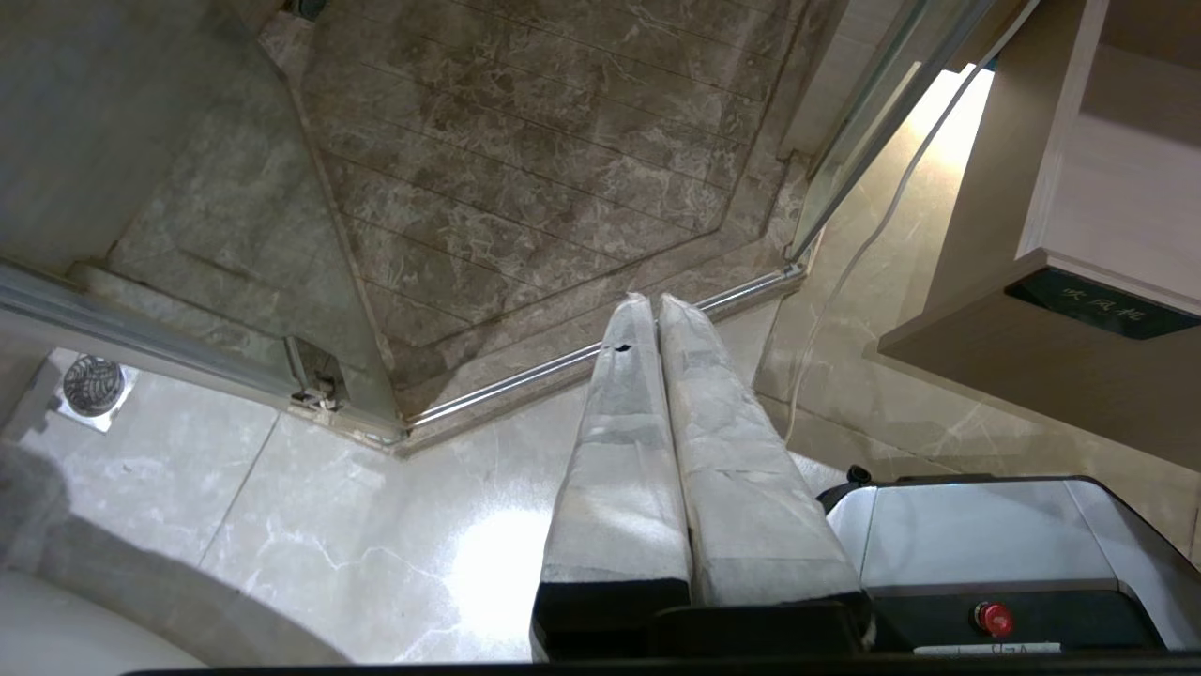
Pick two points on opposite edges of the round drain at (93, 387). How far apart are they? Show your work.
True span ≈ 8.4 cm
Opposite edges: (63, 379), (120, 394)
Span in pixels = √((120 - 63)² + (394 - 379)²) = 59 px
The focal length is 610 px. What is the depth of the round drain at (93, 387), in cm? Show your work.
Depth = focal length × true span / span in pixels = 610 × 8.4 / 59 = 86.8 cm
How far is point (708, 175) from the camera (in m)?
0.880
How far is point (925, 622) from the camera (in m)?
0.527
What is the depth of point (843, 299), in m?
0.846
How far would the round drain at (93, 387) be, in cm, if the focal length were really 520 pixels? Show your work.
Depth = focal length × true span / span in pixels = 520 × 8.4 / 59 = 74.0 cm
